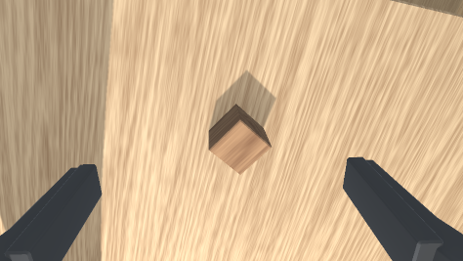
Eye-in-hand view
wrist cam says up or down from the gripper's centerline for the spot at pixel 145,5? Up.
How far do the fingertips need to slide left or right to match up with the spot at pixel 145,5? 6.1 centimetres to the left.
From the jaws, how far left or right is the cube at 238,140? 1.6 centimetres to the right.
Left/right offset of the spot at pixel 261,215 with respect to the end effector? 4.8 centimetres to the right.
if the hand moves 20 centimetres straight ahead, does it still fall short of the cube at 238,140 No.
Say how far the tool tip is from the spot at pixel 307,0. 18.7 centimetres.
Give the along-axis distance from the fingertip plane to the spot at pixel 261,215. 16.3 centimetres.
the depth at the spot at pixel 145,5? 22.6 centimetres.
